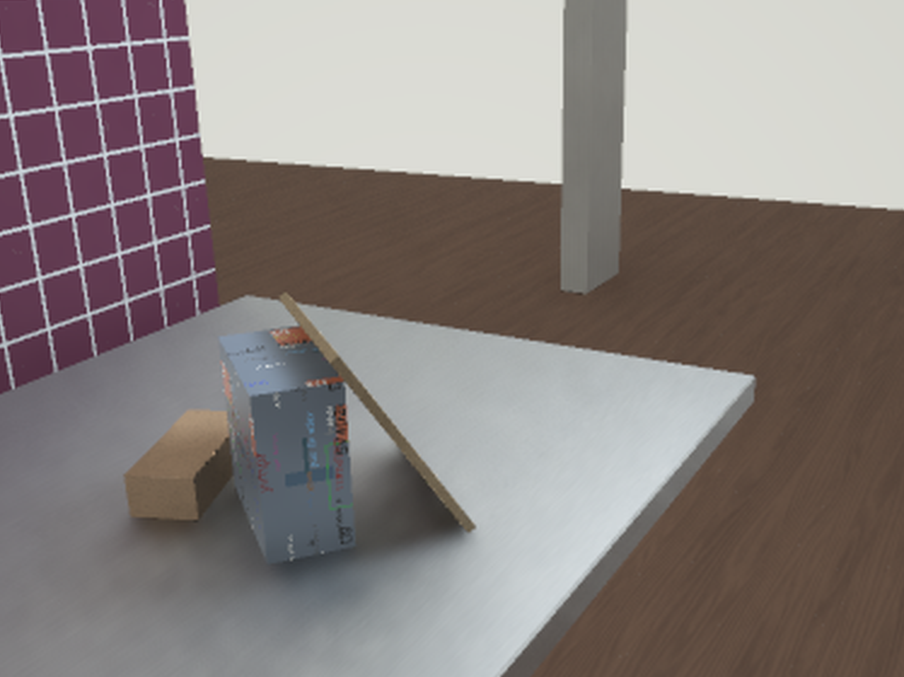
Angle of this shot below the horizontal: 19 deg
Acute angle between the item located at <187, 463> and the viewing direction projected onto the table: 9 deg
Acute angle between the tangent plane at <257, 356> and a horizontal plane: 0 deg
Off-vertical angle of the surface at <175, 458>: 90 deg
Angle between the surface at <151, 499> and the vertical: 0 deg
